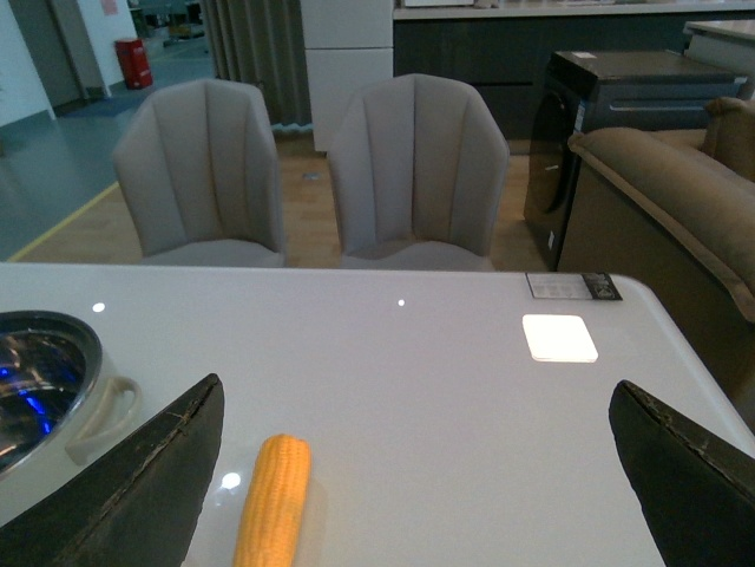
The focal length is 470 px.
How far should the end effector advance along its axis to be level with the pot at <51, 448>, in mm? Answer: 161
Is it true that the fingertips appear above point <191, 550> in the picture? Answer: yes
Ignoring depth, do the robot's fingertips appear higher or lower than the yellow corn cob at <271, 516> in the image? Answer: higher
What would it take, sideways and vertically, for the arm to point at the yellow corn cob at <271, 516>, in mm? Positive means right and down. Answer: [-94, 279]
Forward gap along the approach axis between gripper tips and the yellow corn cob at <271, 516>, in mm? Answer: 159
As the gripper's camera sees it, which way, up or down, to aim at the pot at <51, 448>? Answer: down
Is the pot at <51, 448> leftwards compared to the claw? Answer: yes
